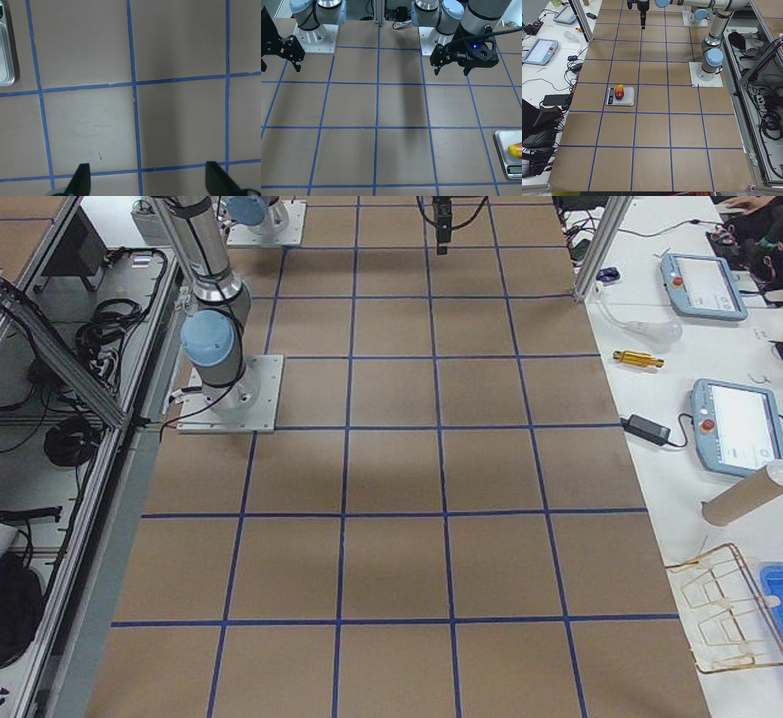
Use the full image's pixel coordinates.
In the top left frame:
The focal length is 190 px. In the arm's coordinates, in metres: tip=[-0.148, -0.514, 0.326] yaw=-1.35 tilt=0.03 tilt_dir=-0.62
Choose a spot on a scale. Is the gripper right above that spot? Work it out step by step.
Scale: at (5, 53)
Going straight down, the gripper lands at: (134, 108)
Gap right in the picture ~ -0.299 m
Gap up in the picture ~ 0.143 m
Picture right, in the arm's axes = (cos(yaw), sin(yaw)) = (cos(-1.35), sin(-1.35)) = (0.219, -0.976)
Picture up, in the arm's axes = (-sin(yaw), cos(yaw)) = (0.976, 0.219)
Move = gap right * picture right + gap up * picture up = -0.299 * (0.219, -0.976) + 0.143 * (0.976, 0.219) = (0.074, 0.323) m
Target = tip + move = (-0.148, -0.514) + (0.074, 0.323) = (-0.074, -0.191) m
Distance to move = sqrt(0.074**2 + 0.323**2) = 0.331 m
Lined up (within 0.02 m)? 0.331 >= 0.02, so no
